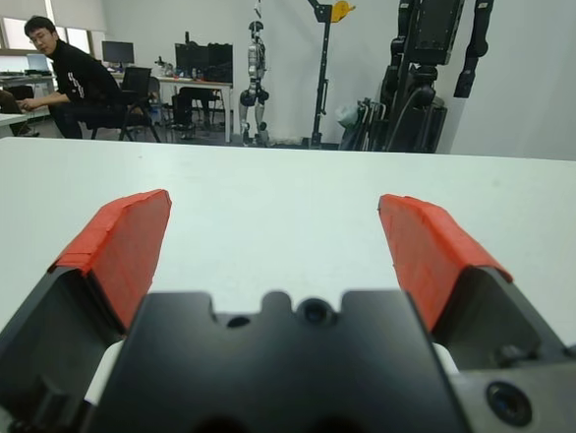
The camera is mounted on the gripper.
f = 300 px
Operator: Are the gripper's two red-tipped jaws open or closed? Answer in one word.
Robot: Open
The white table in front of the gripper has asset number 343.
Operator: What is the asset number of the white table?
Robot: Asset number 343
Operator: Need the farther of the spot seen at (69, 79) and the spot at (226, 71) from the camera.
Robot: spot at (226, 71)
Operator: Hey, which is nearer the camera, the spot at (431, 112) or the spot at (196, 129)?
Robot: spot at (431, 112)
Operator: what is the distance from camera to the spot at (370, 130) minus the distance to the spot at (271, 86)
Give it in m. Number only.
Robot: -0.77
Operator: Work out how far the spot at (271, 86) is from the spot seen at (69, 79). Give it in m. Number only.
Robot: 1.78
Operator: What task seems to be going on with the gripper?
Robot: None clear; it's poised open over an empty table
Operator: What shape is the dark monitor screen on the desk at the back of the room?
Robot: The monitor screen is rectangular.
